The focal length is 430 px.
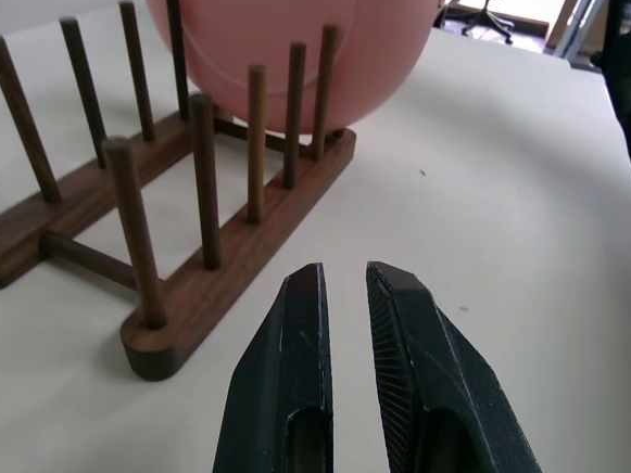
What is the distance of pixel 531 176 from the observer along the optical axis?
0.320 metres

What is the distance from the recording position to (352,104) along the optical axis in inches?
10.52

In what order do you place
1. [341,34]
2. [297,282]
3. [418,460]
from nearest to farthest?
[418,460]
[297,282]
[341,34]

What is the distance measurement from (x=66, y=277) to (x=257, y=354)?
170mm

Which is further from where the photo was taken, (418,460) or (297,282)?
(297,282)

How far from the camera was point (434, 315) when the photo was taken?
7.4 cm

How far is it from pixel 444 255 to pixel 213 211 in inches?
5.26

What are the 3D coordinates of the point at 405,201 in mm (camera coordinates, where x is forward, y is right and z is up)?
(276, 58, 23)

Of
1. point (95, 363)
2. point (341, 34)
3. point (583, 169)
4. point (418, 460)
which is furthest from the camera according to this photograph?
point (583, 169)

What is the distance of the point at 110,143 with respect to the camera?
0.399 feet

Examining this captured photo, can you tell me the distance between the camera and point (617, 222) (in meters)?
0.285

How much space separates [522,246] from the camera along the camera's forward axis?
254 millimetres

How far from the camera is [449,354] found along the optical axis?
6.8cm

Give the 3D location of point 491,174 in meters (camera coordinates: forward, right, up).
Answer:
(0.314, 0.128, 0.046)

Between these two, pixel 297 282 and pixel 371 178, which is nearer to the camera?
pixel 297 282

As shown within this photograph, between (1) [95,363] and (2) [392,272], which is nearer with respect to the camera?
(2) [392,272]

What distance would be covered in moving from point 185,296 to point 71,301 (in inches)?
2.39

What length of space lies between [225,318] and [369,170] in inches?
6.14

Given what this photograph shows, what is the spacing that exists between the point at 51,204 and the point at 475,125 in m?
0.327

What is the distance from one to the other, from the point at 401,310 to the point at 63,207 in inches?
8.02

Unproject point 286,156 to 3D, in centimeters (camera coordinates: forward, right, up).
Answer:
(23.8, -1.6, 4.4)

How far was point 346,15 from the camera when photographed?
0.756 feet

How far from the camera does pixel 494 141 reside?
1.163ft
